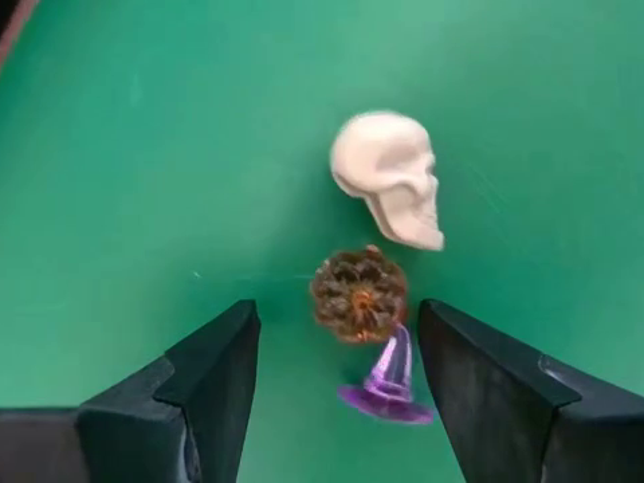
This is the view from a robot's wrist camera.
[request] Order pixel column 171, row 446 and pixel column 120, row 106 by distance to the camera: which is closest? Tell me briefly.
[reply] Pixel column 171, row 446 is closest.
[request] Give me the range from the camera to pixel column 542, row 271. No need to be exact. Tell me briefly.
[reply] Roughly 105 millimetres from the viewpoint.
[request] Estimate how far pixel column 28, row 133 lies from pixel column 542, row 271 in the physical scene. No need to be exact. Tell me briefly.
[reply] Just about 133 millimetres.
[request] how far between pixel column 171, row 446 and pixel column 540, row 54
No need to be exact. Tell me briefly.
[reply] Looks like 109 millimetres.
